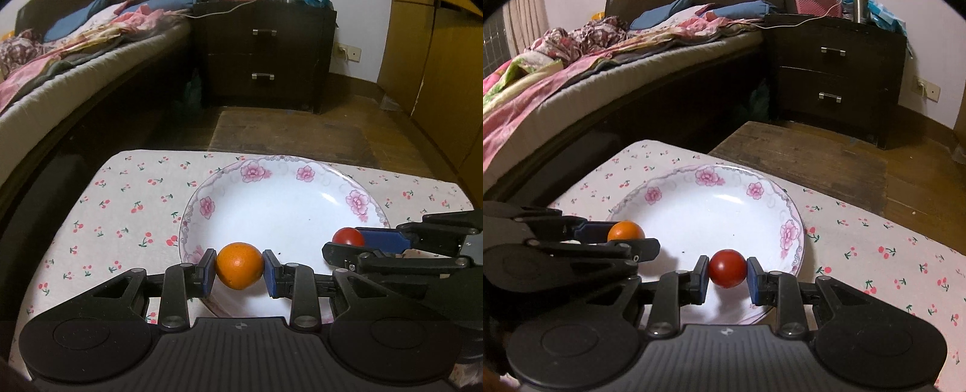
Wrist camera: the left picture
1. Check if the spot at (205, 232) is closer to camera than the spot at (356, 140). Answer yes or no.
yes
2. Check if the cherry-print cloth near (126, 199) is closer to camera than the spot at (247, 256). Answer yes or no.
no
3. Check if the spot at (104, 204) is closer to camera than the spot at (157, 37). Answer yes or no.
yes
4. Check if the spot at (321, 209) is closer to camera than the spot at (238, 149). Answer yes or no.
yes
